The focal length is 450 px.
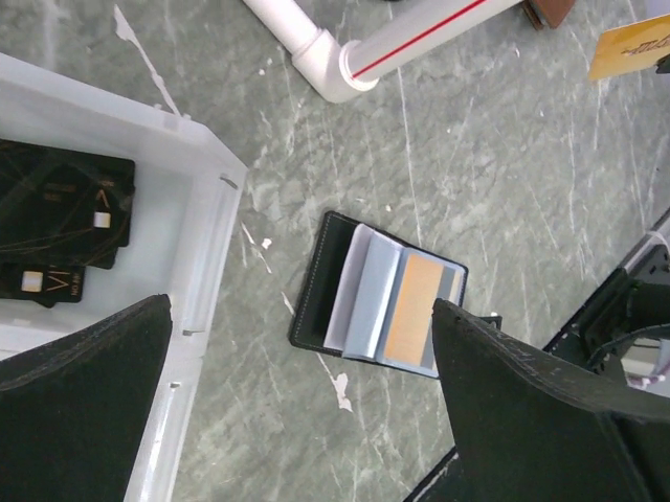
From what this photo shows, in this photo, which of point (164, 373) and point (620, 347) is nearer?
point (164, 373)

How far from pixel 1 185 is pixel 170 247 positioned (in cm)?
9.5

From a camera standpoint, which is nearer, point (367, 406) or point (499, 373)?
point (499, 373)

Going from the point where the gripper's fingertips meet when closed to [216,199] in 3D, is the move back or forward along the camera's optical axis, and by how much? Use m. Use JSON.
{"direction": "forward", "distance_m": 0.112}

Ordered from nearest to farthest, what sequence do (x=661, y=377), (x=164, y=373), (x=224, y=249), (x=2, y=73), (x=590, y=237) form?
(x=2, y=73), (x=164, y=373), (x=224, y=249), (x=590, y=237), (x=661, y=377)

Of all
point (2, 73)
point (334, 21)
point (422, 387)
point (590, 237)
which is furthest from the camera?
point (590, 237)

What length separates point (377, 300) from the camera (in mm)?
355

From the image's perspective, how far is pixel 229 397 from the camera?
310mm

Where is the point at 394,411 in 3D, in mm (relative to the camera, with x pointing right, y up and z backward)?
(50, -136, -382)

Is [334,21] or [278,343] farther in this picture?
[334,21]

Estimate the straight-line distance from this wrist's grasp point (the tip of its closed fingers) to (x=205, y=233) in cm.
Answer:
12.9

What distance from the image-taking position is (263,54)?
32.0cm

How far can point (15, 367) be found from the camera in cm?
8.4

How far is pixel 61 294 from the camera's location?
0.253 metres

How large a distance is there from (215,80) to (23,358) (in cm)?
25.5

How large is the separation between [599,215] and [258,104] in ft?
1.381

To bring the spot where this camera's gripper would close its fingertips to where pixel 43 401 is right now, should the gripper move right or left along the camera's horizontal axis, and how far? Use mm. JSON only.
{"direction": "left", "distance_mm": 41}

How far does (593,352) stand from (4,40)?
593 mm

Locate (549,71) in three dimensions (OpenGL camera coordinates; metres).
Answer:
(0.225, 0.189, -0.482)

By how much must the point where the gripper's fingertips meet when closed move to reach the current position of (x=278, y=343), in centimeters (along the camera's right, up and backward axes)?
(-2.9, -4.9, -18.0)

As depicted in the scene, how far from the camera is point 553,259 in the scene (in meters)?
0.487

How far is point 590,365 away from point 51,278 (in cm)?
53.5

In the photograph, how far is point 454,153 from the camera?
0.414m

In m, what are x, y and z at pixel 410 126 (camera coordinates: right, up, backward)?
(0.064, 0.107, -0.388)

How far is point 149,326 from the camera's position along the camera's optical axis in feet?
0.421

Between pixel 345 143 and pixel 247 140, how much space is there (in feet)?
0.266

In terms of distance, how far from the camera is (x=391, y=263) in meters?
0.364
